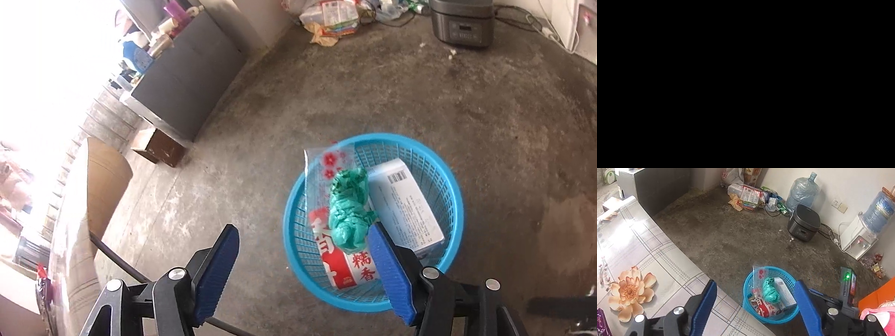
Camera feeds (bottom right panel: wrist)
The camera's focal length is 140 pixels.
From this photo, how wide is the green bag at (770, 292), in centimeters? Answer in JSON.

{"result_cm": 5.4}

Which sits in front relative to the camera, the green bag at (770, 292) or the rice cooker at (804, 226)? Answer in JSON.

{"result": "green bag"}

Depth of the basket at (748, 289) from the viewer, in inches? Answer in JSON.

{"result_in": 22.3}

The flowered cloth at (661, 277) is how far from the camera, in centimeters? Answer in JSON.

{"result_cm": 21.2}

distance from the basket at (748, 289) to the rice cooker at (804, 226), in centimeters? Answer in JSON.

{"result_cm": 70.5}

